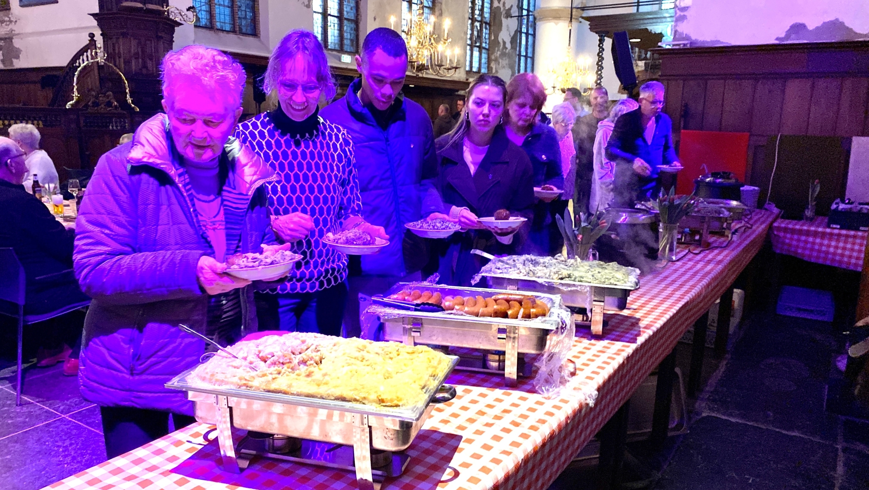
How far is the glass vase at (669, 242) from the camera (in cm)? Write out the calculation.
Endpoints: (666, 223), (663, 266)
True span ~ 24.2 cm
Apparent span = sqrt((666 - 663)**2 + (266 - 223)**2) = 43 px
Focal length ~ 590 px
Distance from the camera = focal length * true span / apparent span = 590 * 24.2 / 43 = 332.0 cm
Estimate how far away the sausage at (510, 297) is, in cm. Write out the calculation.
Endpoints: (492, 295), (533, 298)
True span ~ 12.7 cm
Apparent span = sqrt((533 - 492)**2 + (298 - 295)**2) = 41 px
Distance from the camera = focal length * true span / apparent span = 590 * 12.7 / 41 = 182.8 cm
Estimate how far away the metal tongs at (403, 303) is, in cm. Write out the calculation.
Endpoints: (371, 298), (442, 311)
True span ~ 21.1 cm
Apparent span = sqrt((442 - 371)**2 + (311 - 298)**2) = 72 px
Distance from the camera = focal length * true span / apparent span = 590 * 21.1 / 72 = 172.9 cm
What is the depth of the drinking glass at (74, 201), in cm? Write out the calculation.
Endpoints: (74, 178), (75, 217)
True span ~ 32.5 cm
Apparent span = sqrt((75 - 74)**2 + (217 - 178)**2) = 39 px
Distance from the camera = focal length * true span / apparent span = 590 * 32.5 / 39 = 491.7 cm
